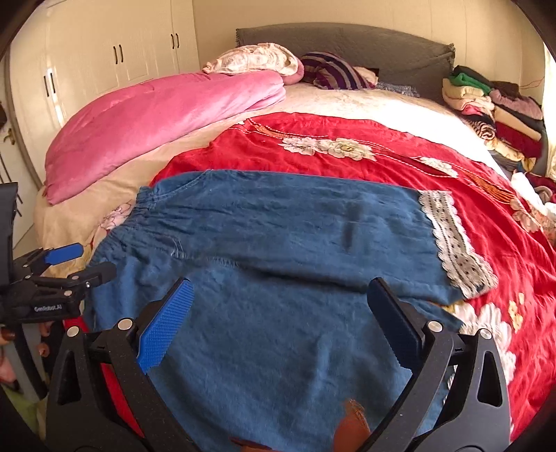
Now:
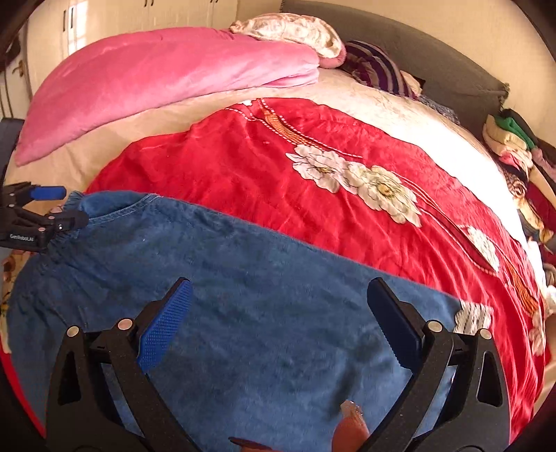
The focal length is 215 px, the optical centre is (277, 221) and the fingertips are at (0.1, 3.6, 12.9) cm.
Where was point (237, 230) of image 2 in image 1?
[262, 175]
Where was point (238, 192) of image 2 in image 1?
[257, 163]
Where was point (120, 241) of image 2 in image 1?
[188, 202]
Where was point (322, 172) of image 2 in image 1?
[302, 148]
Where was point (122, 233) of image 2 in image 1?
[189, 196]
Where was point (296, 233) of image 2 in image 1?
[294, 171]
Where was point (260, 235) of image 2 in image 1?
[275, 175]
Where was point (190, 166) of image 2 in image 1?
[223, 159]
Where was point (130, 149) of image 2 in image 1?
[175, 159]
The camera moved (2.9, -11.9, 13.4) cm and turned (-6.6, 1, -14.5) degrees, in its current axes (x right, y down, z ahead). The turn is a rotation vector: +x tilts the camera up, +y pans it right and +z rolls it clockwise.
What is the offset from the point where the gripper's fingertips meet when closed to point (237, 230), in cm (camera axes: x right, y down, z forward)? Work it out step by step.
Match in image 1: (262, 175)
Lens distortion: small
Corrected for the turn = (262, 175) rotated by (6.6, -1, 14.5) degrees = (273, 146)
Shift in y = 146 - 230 = -84 px
Pixels from centre = 146 - 221 = -75 px
Depth = (focal length · move down - pixels from centre · move ahead) / shift = (215 · (-11.9) - (-75) · 13.4) / (-84) = (-2558.5 - (-1005)) / (-84) = -1553.5 / (-84) = 18.5 cm
Right of the camera = (x - centre x) · depth / focal length = (237 - 277) · 18.5 / 215 = -3.4 cm
Down from the camera = (y - centre y) · depth / focal length = (230 - 221) · 18.5 / 215 = 0.8 cm
Offset = (right, down, depth) - fingertips = (-3.4, 0.8, 18.5) - (0.1, 3.6, 12.9) = (-3.5, -2.8, 5.6) cm
Between the fingers? no
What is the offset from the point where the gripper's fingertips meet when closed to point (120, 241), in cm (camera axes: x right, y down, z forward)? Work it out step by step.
Match in image 1: (188, 202)
Lens distortion: too large to triangulate
Depth by eye ≈ 15.1 cm
Right of the camera ≈ -13.8 cm
Down from the camera ≈ 1.7 cm
Offset = (right, down, depth) - fingertips = (-13.8, 1.7, 15.1) - (0.1, 3.6, 12.9) = (-13.9, -1.9, 2.2) cm
Between the fingers? no
